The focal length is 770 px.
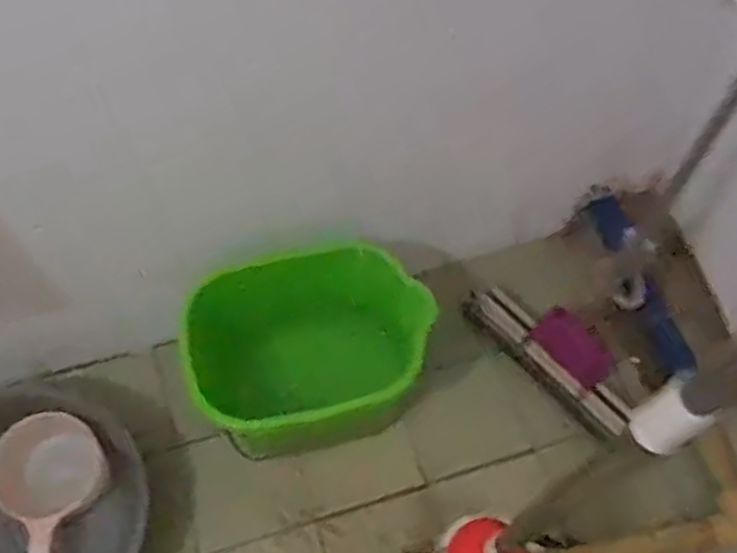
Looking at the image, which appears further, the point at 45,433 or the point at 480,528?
the point at 45,433

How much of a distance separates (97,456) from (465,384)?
0.616 meters

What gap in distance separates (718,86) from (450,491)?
73.0 cm

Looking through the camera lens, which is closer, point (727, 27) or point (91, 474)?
point (727, 27)

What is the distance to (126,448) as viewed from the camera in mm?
1232

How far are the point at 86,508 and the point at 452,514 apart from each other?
0.578m

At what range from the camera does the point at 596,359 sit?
1287mm

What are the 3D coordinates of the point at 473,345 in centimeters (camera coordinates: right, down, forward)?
(18.3, 12.3, 132.1)

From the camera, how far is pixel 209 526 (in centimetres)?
122.5

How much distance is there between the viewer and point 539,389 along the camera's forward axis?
127.1 centimetres

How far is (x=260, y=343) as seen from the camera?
44.96 inches

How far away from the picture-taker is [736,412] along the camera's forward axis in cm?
122.7

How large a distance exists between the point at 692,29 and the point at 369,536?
903 mm

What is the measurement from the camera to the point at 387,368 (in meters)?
1.151

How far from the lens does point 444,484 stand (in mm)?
1212

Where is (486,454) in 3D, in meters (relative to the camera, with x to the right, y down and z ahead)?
(0.205, 0.308, 1.291)

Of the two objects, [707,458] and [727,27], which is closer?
[727,27]

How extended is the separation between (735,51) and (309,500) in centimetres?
92.1

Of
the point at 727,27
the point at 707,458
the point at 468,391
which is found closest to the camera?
the point at 727,27

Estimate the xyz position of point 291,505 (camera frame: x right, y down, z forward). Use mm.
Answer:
(-125, 377, 1235)

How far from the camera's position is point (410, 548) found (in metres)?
1.200

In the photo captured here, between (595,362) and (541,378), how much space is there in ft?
0.336

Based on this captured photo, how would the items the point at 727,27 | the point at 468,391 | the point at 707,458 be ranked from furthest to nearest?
the point at 468,391 > the point at 707,458 > the point at 727,27
